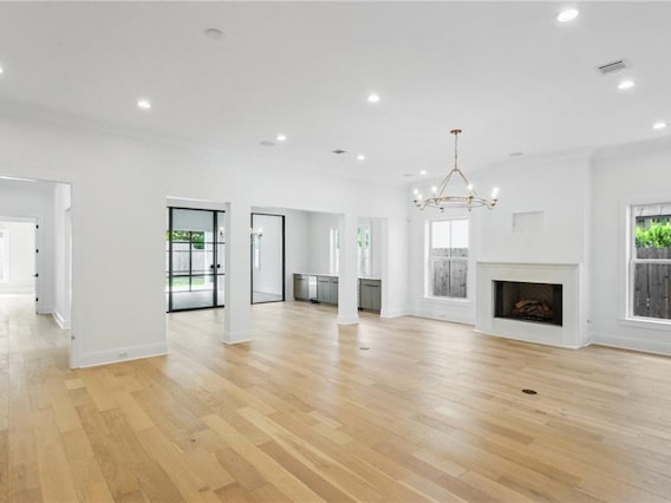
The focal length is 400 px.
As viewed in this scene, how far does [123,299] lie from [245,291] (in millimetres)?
1767

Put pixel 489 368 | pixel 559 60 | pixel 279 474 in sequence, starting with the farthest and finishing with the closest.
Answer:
pixel 489 368, pixel 559 60, pixel 279 474

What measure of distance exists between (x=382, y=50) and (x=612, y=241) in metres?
5.15

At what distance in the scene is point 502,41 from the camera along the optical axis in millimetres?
3010

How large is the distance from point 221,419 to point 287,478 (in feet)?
3.61

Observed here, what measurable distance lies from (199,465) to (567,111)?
5021mm

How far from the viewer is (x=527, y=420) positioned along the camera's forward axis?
3392 mm

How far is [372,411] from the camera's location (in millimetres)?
3582

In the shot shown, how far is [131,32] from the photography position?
2.94 m

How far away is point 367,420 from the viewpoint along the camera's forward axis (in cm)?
338

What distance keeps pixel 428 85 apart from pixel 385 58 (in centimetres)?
70

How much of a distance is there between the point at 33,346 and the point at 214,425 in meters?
4.47

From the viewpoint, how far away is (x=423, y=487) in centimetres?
243

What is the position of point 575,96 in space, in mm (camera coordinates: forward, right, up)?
(4052, 2473, 1597)

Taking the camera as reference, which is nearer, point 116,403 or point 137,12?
point 137,12

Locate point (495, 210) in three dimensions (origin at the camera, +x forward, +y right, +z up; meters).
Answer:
(7.18, 2.91, 0.74)

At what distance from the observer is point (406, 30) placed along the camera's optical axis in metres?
2.87

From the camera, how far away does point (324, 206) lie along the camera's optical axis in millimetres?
7546

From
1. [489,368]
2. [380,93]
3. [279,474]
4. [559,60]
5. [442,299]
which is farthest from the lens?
[442,299]

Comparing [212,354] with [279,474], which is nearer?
[279,474]

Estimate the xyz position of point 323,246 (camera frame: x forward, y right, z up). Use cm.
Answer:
(1215, -37, 16)

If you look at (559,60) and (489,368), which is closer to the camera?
(559,60)

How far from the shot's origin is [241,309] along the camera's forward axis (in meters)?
6.38
